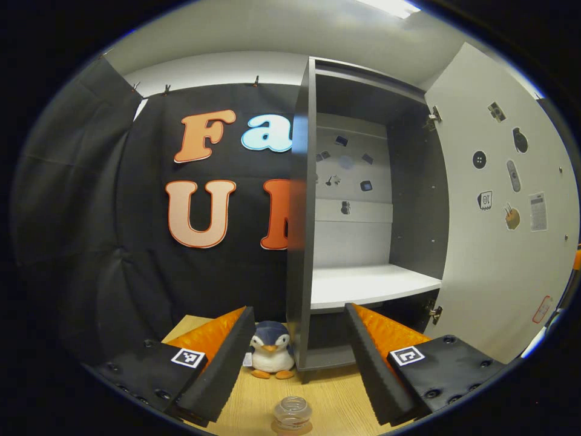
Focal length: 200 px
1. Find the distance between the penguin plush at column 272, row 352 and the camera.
14.5 inches
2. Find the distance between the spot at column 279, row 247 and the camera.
26.7 inches
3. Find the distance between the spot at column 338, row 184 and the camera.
23.7 inches
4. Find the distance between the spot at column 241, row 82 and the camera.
30.6 inches
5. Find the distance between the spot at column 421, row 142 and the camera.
16.7 inches
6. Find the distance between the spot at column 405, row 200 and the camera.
20.6 inches
